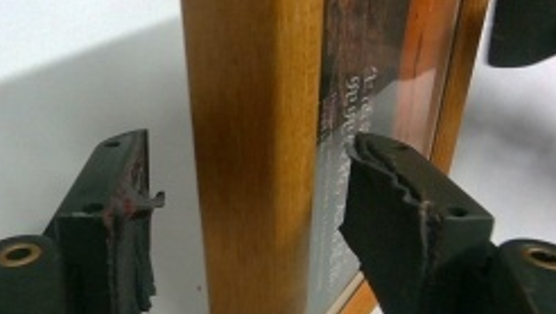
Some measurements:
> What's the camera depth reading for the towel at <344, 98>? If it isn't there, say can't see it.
can't see it
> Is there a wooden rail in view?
Yep.
